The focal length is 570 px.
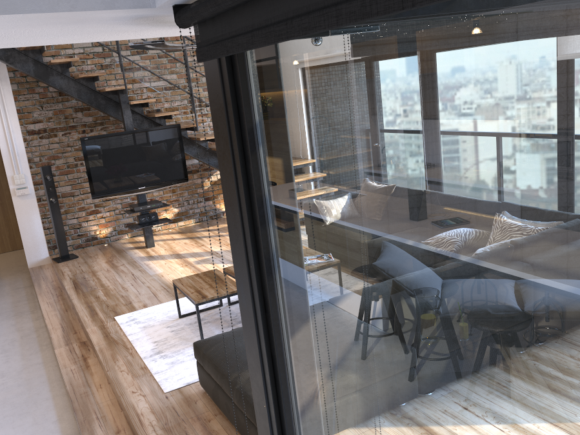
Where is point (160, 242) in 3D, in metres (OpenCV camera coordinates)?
(-1.71, 0.33, 7.63)

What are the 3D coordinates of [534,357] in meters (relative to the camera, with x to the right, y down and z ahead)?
(0.31, 0.17, 0.71)

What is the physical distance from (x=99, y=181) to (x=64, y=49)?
1861mm

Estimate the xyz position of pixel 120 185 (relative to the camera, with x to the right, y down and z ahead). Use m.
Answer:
(-2.05, -0.39, 6.98)

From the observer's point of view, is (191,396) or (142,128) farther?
(142,128)

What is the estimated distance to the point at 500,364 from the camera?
0.77m

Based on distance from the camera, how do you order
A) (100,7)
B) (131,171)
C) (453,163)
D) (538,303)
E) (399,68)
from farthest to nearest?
(131,171) > (100,7) > (399,68) > (453,163) > (538,303)

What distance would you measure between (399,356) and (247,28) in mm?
627

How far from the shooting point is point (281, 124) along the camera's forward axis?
1185 mm

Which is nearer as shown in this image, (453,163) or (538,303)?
(538,303)

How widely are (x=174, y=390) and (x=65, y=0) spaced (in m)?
3.07

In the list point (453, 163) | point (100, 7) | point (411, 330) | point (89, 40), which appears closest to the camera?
point (453, 163)

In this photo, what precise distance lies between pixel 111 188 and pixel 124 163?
34cm

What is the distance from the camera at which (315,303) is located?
1.22 m

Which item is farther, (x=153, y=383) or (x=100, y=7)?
(x=153, y=383)

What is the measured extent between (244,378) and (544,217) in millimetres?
2617

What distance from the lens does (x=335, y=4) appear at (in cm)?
75

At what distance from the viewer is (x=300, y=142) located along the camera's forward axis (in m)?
1.13

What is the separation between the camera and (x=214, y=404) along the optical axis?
3.52 m

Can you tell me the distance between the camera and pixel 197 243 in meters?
7.34

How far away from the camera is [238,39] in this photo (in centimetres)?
104

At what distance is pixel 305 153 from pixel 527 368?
1.89 ft

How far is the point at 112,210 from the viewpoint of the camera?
25.9 ft
